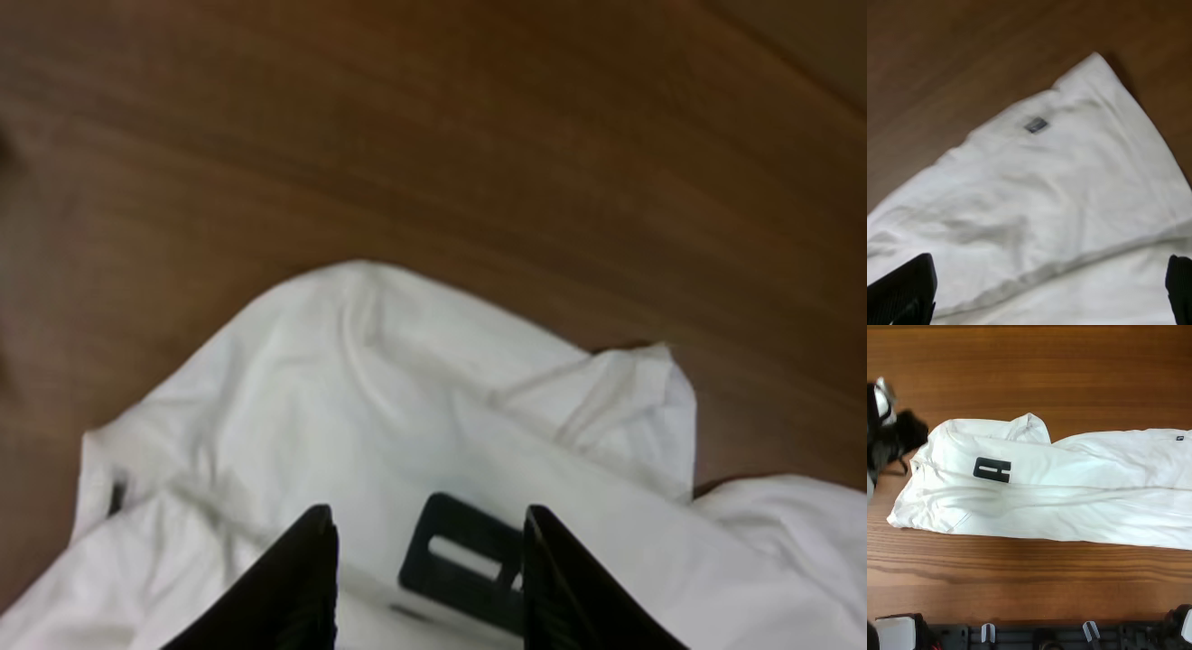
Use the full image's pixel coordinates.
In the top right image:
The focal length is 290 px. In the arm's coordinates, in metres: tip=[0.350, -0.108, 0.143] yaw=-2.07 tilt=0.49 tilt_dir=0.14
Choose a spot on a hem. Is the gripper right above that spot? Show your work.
Hem: pixel (1154, 150)
Spot straight below the gripper: (1115, 197)
Gap right in the image ≈ 0.030 m
Gap up in the image ≈ 0.039 m
Image right, in the arm's axes = (cos(yaw), sin(yaw)) = (cos(-2.07), sin(-2.07)) = (-0.479, -0.878)
Image up, in the arm's axes = (-sin(yaw), cos(yaw)) = (0.878, -0.479)
Move = gap right · image right + gap up · image up = 0.030 · (-0.479, -0.878) + 0.039 · (0.878, -0.479) = (0.020, -0.045) m
New position = tip + move = (0.350, -0.108) + (0.020, -0.045) = (0.370, -0.153) m
Distance to move = √(0.020² + (-0.045)²) = 0.049 m
Lined up (within 0.02 m)? 0.049 ≥ 0.02, so no
